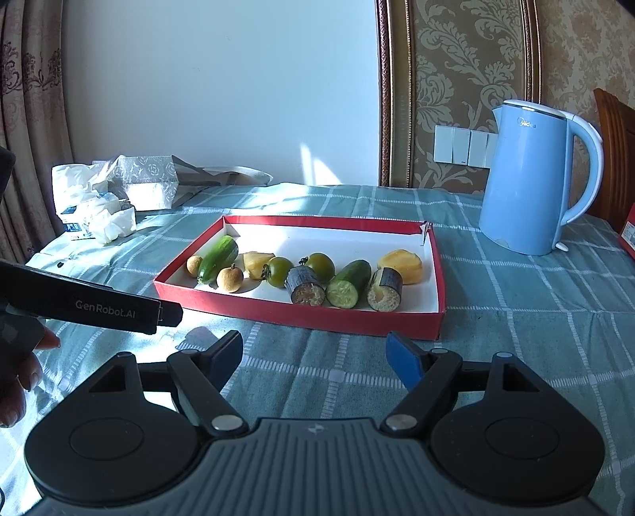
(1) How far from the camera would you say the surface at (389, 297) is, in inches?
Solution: 11.1
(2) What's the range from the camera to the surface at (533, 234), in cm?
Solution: 36.2
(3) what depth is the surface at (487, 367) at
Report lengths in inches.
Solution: 3.2
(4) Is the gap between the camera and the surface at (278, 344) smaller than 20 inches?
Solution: yep
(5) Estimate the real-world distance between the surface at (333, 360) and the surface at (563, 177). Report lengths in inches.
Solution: 16.3
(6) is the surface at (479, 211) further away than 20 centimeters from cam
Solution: yep
